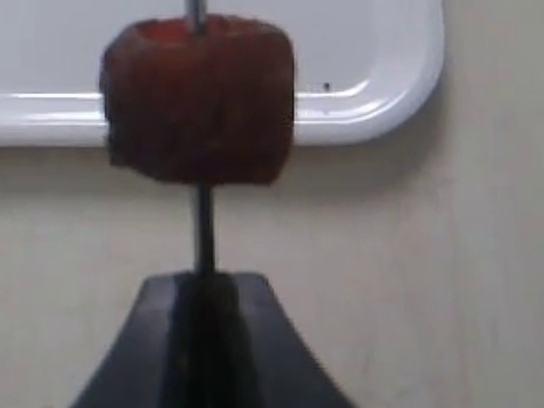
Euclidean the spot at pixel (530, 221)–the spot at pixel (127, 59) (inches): 7.1
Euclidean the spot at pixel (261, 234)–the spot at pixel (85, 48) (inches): 3.0
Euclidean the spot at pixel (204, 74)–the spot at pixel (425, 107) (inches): 6.9
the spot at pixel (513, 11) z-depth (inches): 10.6
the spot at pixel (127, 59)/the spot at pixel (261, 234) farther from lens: spot at pixel (261, 234)
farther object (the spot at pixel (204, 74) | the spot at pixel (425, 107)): spot at pixel (425, 107)
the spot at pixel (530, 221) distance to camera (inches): 9.9
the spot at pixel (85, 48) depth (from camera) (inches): 10.2
